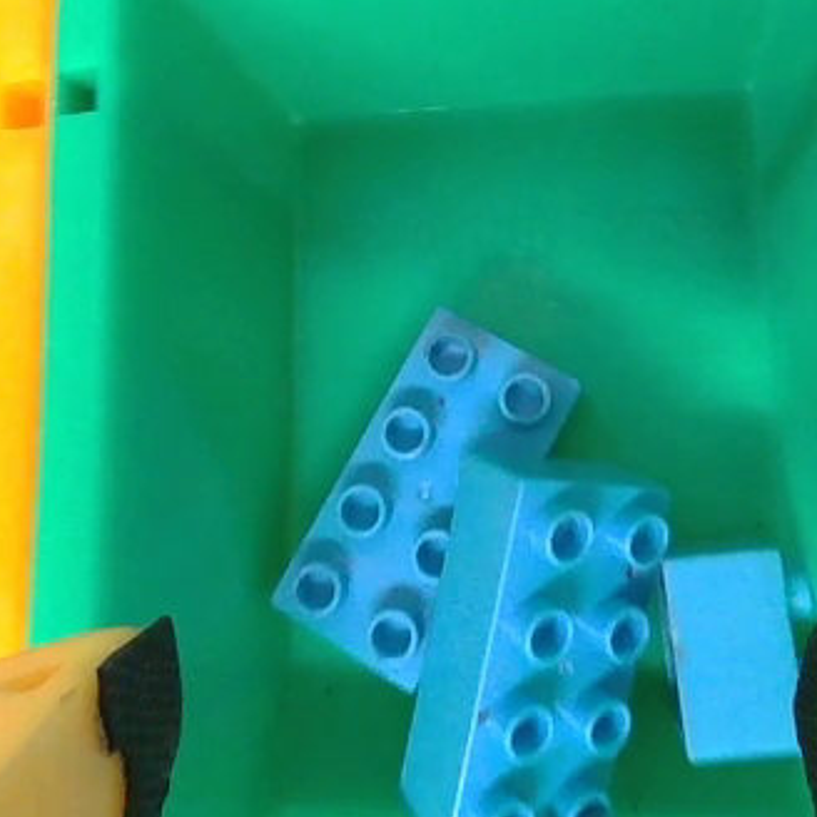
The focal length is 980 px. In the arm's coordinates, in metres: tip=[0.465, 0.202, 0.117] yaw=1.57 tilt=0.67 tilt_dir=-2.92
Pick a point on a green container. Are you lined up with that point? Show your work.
Green container: pixel (586, 88)
Where the gripper would land if lowered vertically: (551, 611)
Error right in the image ≈ 0.007 m
Error up in the image ≈ 0.102 m
Image right, in the arm's axes = (cos(yaw), sin(yaw)) = (cos(1.57), sin(1.57)) = (0.001, 1.000)
Image up, in the arm's axes = (-sin(yaw), cos(yaw)) = (-1.000, 0.001)
Move = error right · image right + error up · image up = 0.007 · (0.001, 1.000) + 0.102 · (-1.000, 0.001) = (-0.102, 0.007) m
New position = tip + move = (0.465, 0.202) + (-0.102, 0.007) = (0.363, 0.209) m
Length of the move = √((-0.102)² + 0.007²) = 0.102 m
Lined up (within 0.02 m)? 0.102 ≥ 0.02, so no
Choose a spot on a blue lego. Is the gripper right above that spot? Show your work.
Blue lego: pixel (359, 584)
Where the gripper would land if lowered vertically: (551, 611)
Error right in the image ≈ -0.036 m
Error up in the image ≈ 0.003 m
Image right, in the arm's axes = (cos(yaw), sin(yaw)) = (cos(1.57), sin(1.57)) = (0.001, 1.000)
Image up, in the arm's axes = (-sin(yaw), cos(yaw)) = (-1.000, 0.001)
Move = error right · image right + error up · image up = -0.036 · (0.001, 1.000) + 0.003 · (-1.000, 0.001) = (-0.003, -0.036) m
New position = tip + move = (0.465, 0.202) + (-0.003, -0.036) = (0.462, 0.166) m
Length of the move = √((-0.003)² + (-0.036)²) = 0.036 m
Lined up (within 0.02 m)? 0.036 ≥ 0.02, so no
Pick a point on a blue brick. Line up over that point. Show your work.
Blue brick: pixel (731, 633)
Where the gripper would land if lowered vertically: (551, 611)
Error right in the image ≈ 0.029 m
Error up in the image ≈ -0.004 m
Image right, in the arm's axes = (cos(yaw), sin(yaw)) = (cos(1.57), sin(1.57)) = (0.001, 1.000)
Image up, in the arm's axes = (-sin(yaw), cos(yaw)) = (-1.000, 0.001)
Move = error right · image right + error up · image up = 0.029 · (0.001, 1.000) + (-0.004) · (-1.000, 0.001) = (0.004, 0.029) m
New position = tip + move = (0.465, 0.202) + (0.004, 0.029) = (0.469, 0.231) m
Length of the move = √(0.004² + 0.029²) = 0.029 m
Lined up already (within 0.02 m)? 0.029 ≥ 0.02, so no
